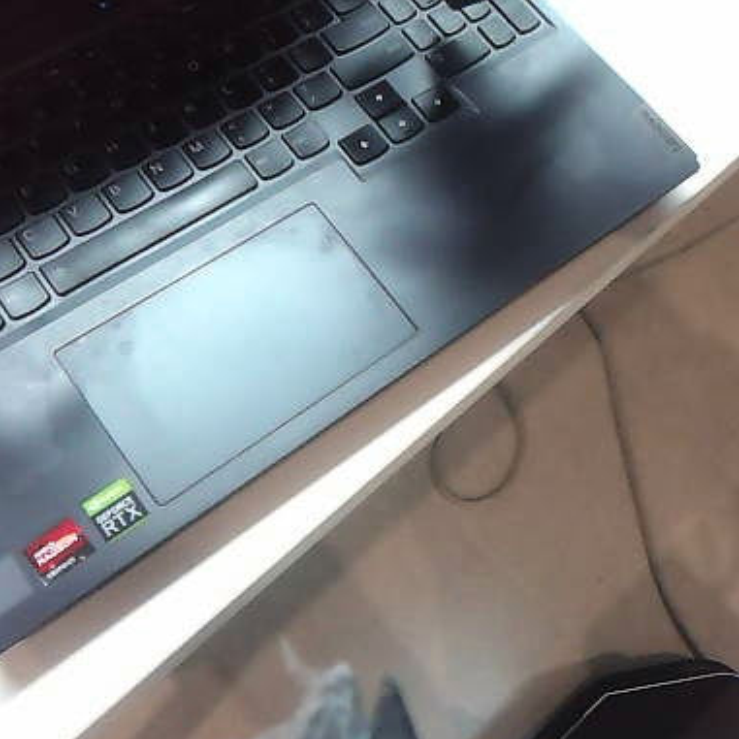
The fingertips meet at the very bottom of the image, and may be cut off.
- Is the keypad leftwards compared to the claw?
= Yep
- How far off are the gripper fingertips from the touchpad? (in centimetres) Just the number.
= 26.9
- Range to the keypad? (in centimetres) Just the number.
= 37.9
